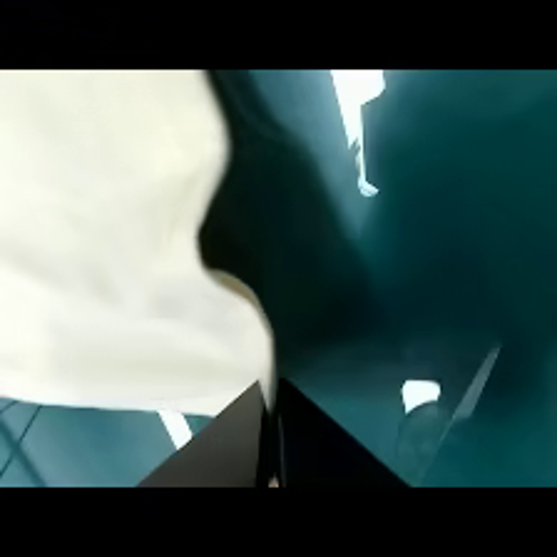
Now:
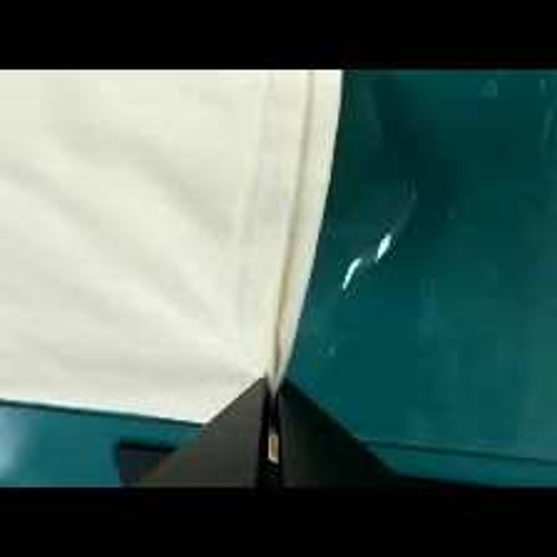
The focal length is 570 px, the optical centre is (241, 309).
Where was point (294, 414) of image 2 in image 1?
on the gripper
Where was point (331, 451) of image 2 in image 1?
on the gripper
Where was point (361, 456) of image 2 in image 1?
on the gripper
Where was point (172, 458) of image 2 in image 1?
on the gripper
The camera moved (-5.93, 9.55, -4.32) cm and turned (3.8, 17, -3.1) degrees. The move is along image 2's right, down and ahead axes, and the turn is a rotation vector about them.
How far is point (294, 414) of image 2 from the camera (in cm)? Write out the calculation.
Same point in image 1: it moves with the camera, so can't triangulate
Depth ≈ 14.3 cm
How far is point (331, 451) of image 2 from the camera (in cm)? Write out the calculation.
Same point in image 1: it moves with the camera, so can't triangulate
Depth ≈ 12.0 cm
